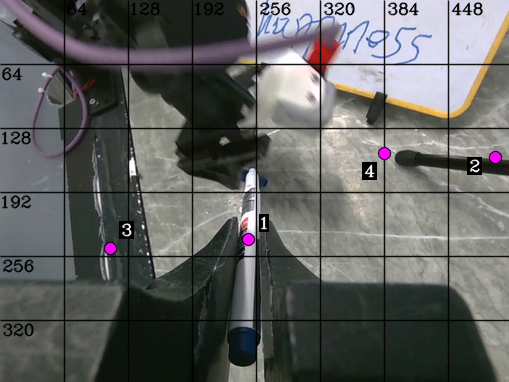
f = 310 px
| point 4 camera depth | 362 millimeters |
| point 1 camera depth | 132 millimeters |
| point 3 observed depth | 425 millimeters |
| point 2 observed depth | 328 millimeters |
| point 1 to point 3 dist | 359 millimeters |
